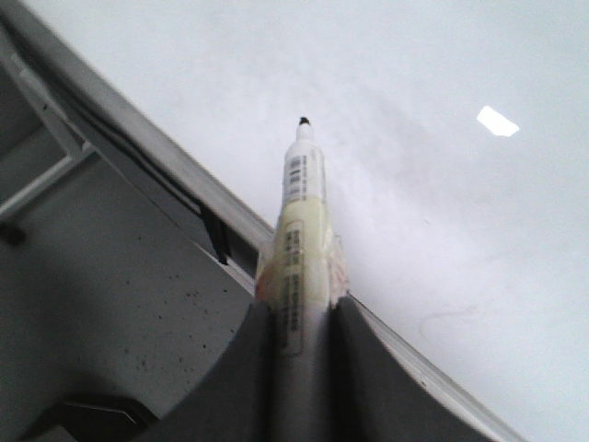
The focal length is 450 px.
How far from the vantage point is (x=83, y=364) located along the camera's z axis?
1037 mm

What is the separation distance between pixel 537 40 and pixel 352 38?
0.09 m

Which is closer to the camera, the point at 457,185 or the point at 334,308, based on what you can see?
the point at 334,308

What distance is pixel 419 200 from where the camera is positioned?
246 mm

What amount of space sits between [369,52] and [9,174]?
1286 mm

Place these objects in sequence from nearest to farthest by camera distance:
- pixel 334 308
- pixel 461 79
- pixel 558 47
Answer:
pixel 334 308 → pixel 558 47 → pixel 461 79

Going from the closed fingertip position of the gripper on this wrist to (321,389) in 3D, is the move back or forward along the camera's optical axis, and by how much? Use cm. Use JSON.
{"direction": "back", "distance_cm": 2.8}

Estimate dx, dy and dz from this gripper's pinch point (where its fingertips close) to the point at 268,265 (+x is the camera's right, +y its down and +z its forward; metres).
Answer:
(-0.009, -0.016, 0.015)

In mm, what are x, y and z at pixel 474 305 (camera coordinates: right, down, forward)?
(95, 51, 245)

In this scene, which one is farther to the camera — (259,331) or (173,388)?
(173,388)

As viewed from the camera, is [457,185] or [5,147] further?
[5,147]

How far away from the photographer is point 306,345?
0.10 metres

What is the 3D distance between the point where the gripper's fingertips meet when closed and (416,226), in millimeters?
150

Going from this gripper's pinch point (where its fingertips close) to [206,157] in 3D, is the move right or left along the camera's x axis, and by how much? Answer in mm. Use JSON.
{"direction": "left", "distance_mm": 64}

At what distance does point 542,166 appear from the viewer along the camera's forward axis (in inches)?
8.42

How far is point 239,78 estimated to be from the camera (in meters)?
0.28

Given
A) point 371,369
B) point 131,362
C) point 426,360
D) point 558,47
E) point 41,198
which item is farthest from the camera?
point 41,198

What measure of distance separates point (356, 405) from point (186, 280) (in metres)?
1.11

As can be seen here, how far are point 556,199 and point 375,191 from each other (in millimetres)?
89

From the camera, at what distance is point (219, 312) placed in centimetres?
110.5

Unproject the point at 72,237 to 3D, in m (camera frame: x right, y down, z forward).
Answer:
(-0.580, 0.066, 1.165)

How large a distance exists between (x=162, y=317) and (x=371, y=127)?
0.97 m

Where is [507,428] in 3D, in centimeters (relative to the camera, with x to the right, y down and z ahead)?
(11.6, 12.1, 25.2)

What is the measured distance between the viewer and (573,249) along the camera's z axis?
216mm

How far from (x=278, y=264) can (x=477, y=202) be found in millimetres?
150

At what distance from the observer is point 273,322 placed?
10.1 centimetres

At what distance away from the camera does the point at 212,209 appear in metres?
0.31
